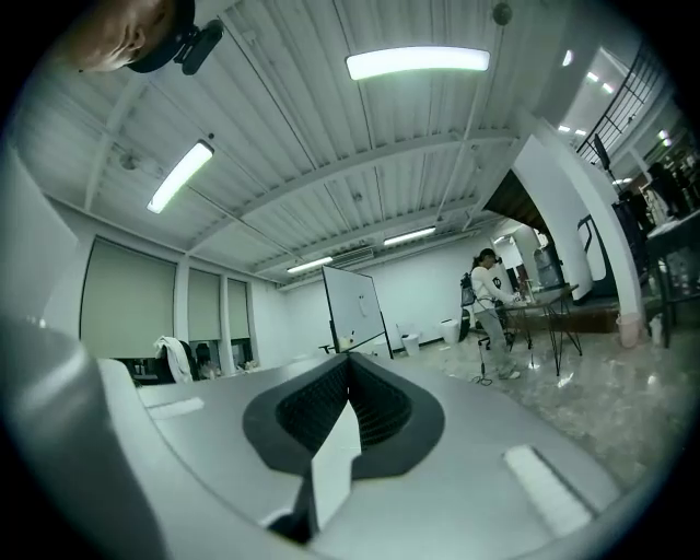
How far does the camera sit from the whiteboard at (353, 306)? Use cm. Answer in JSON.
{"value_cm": 195.4}

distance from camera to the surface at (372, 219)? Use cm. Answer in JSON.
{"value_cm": 327.7}

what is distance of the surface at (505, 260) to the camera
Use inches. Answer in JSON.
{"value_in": 171.0}

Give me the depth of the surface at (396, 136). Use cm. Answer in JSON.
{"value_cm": 160.3}

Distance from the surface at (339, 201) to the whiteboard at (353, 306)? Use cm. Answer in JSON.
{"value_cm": 172.5}

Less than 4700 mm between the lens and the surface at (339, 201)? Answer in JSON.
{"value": true}

